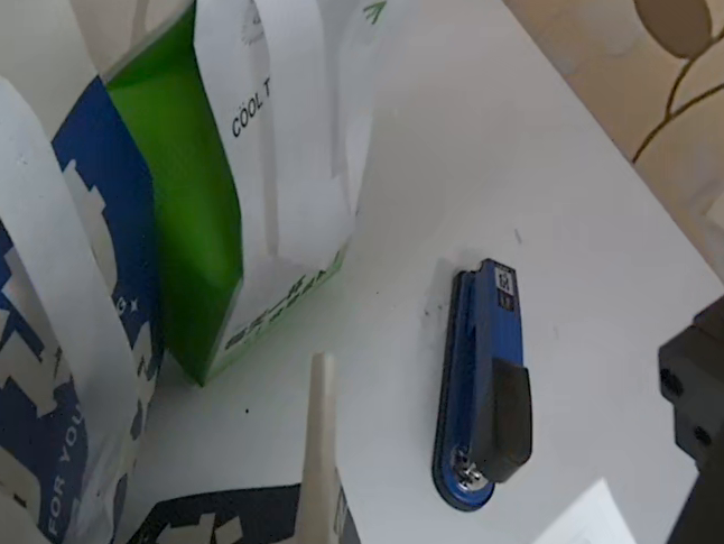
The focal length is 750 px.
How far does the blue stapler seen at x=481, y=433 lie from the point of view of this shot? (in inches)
approx. 17.1 in
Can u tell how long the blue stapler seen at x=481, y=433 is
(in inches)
approx. 5.9 in
